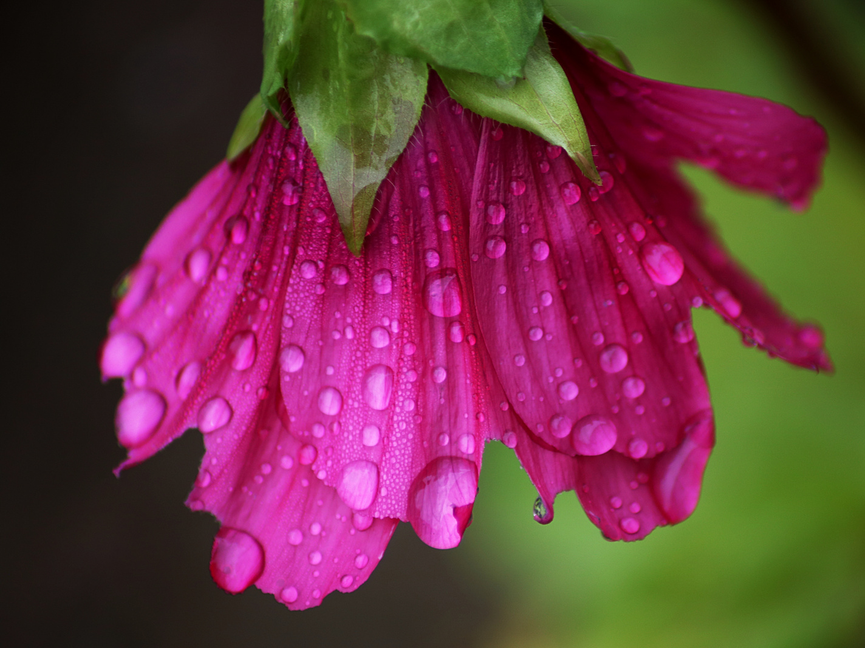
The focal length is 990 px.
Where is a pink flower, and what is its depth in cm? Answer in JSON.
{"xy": [451, 324], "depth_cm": 6.8}
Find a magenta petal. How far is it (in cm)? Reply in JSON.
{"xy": [700, 126], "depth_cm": 7.6}
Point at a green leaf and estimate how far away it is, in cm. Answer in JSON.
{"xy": [529, 103], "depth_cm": 6.5}
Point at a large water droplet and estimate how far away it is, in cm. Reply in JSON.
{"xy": [443, 501], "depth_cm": 6.5}
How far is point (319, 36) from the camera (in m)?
0.066
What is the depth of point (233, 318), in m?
0.070
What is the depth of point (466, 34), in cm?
6.3
